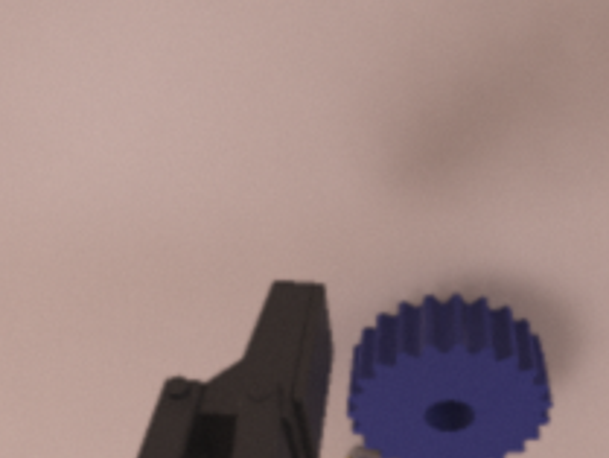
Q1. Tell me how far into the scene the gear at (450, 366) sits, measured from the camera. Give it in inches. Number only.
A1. 7.2

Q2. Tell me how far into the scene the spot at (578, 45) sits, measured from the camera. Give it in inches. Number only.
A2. 5.8

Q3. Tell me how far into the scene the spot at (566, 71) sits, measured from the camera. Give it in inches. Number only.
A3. 6.0

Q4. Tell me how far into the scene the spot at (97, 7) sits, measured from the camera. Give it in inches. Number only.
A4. 6.4

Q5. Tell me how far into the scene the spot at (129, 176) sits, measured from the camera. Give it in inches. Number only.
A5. 7.4

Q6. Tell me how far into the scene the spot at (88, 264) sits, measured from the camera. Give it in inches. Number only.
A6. 8.3

